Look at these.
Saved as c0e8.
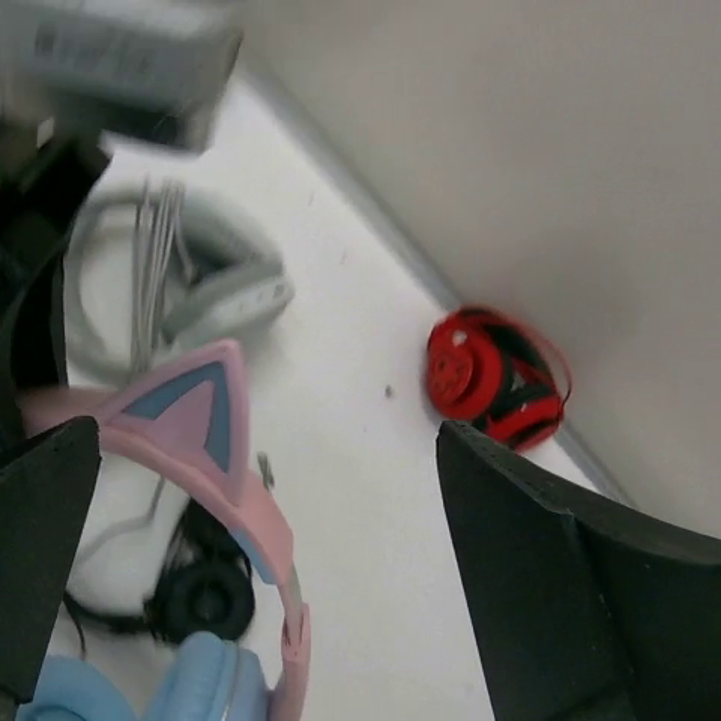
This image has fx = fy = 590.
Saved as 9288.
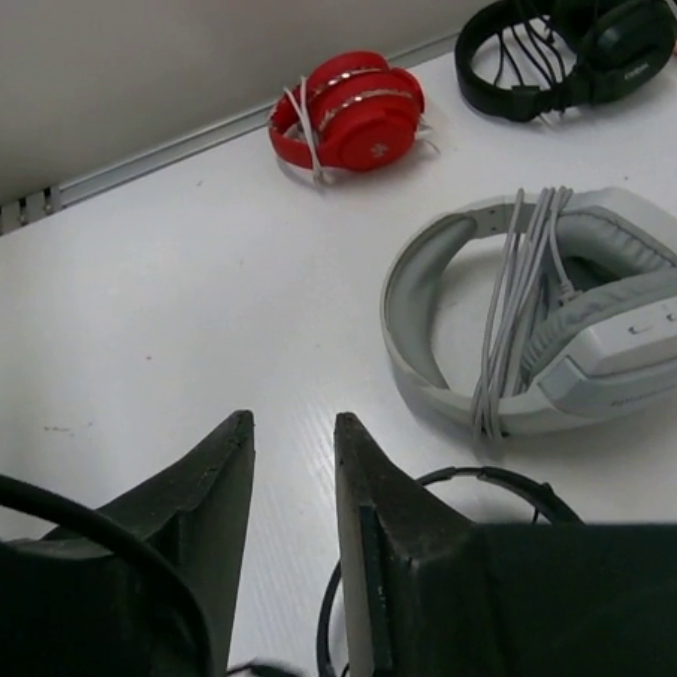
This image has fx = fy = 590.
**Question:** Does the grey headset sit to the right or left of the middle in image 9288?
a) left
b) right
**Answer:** b

